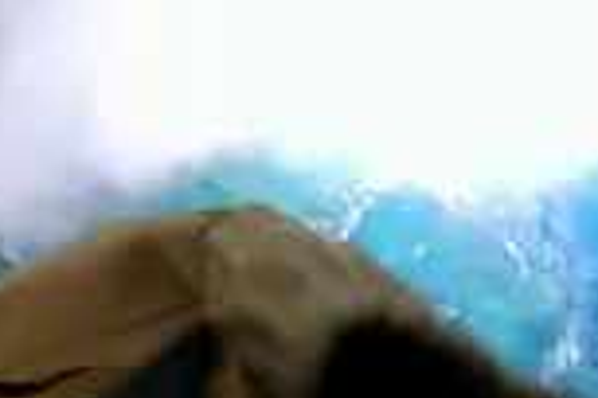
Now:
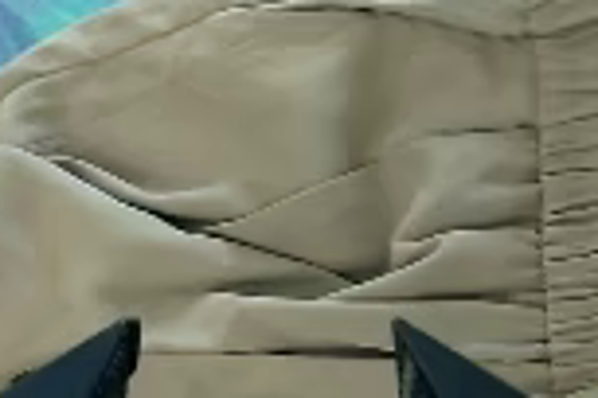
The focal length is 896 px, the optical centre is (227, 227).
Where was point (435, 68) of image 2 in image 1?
out of view
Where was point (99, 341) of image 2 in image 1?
on the gripper
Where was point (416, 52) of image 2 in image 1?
out of view
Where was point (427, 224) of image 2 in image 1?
out of view
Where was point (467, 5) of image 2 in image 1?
out of view
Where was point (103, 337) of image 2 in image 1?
on the gripper
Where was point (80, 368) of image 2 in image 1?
on the gripper
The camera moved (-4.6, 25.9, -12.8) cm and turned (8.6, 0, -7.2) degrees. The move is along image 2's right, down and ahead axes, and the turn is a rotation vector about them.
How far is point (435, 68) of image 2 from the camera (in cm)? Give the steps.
Same point in image 1: out of view, so can't triangulate
Depth by eye ≈ 36.8 cm
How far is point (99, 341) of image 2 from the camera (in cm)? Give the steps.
Same point in image 1: it moves with the camera, so can't triangulate
Depth by eye ≈ 15.2 cm
